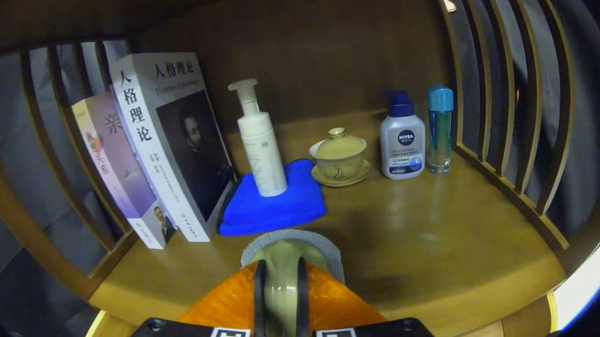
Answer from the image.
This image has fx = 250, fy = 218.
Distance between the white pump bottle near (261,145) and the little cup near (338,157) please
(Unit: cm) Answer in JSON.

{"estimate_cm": 9.9}

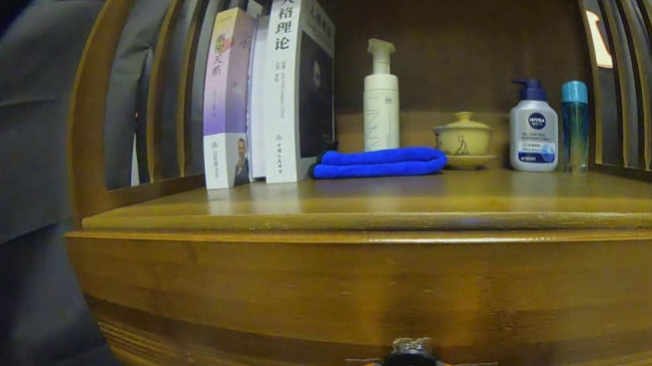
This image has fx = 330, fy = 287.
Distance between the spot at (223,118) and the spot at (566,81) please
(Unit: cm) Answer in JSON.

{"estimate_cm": 47.6}

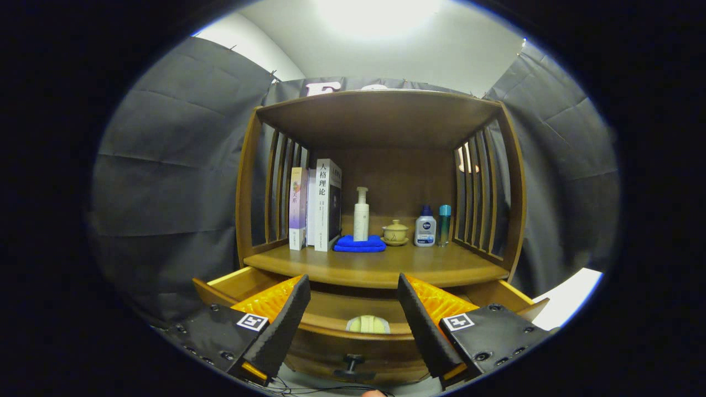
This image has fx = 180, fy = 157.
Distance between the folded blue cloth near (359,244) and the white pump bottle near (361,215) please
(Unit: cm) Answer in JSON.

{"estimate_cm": 9.9}

